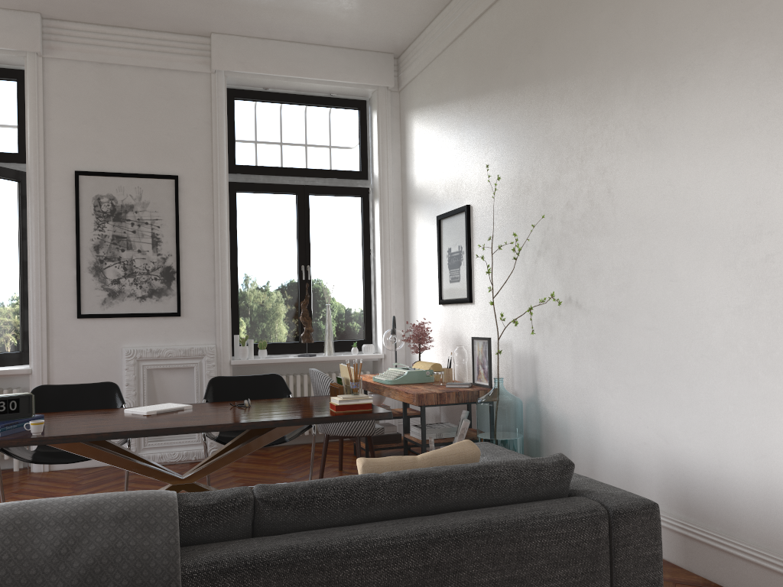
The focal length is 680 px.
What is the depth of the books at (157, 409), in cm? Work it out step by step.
Edges: (124, 413), (190, 405)
True span ≈ 40.1 cm
Apparent span = sqrt((190 - 124)^2 + (413 - 405)^2) = 66 px
Depth = focal length * true span / apparent span = 680 * 40.1 / 66 = 413.2 cm
